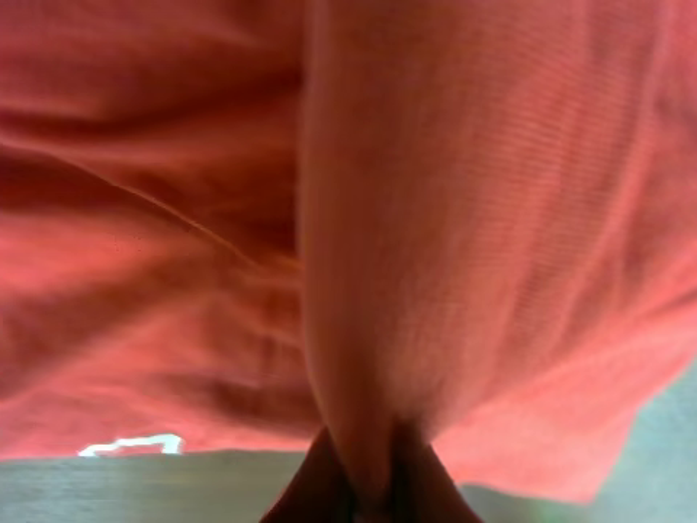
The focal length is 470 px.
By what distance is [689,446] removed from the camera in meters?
0.232

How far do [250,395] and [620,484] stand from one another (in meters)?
0.206

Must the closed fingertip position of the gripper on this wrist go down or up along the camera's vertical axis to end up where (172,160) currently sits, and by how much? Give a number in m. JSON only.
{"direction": "up", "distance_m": 0.060}

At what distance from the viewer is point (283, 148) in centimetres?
12.2

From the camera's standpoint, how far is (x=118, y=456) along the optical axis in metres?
0.206

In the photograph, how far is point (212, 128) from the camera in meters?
0.118

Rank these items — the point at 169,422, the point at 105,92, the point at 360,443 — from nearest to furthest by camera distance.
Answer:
the point at 360,443
the point at 105,92
the point at 169,422

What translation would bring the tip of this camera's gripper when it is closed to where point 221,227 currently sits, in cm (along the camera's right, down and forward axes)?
(-4.0, -4.4, 4.0)

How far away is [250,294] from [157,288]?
0.090ft

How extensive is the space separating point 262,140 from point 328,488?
0.086 metres

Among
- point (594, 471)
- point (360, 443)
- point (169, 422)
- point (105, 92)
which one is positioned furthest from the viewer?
point (594, 471)

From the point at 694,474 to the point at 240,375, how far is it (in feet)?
0.818

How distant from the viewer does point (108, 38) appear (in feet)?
0.341

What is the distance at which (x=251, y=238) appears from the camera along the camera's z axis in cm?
13.8

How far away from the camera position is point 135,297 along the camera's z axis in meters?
0.145

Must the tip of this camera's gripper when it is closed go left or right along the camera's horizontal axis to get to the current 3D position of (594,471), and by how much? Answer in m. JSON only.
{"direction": "right", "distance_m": 0.121}

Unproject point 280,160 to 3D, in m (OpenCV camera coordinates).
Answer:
(-0.018, -0.026, 0.124)

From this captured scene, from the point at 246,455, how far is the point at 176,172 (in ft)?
0.458

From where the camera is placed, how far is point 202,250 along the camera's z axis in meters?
0.138

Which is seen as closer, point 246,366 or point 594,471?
point 246,366

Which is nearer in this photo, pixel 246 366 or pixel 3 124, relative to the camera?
pixel 3 124

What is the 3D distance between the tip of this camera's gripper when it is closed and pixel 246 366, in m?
0.091

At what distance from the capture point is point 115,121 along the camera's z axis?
4.54 inches

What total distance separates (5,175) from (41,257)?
0.023 m

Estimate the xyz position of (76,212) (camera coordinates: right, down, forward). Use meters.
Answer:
(-0.070, -0.013, 0.125)

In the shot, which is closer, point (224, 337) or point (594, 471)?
point (224, 337)

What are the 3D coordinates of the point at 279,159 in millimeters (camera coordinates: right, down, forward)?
(-18, -27, 124)
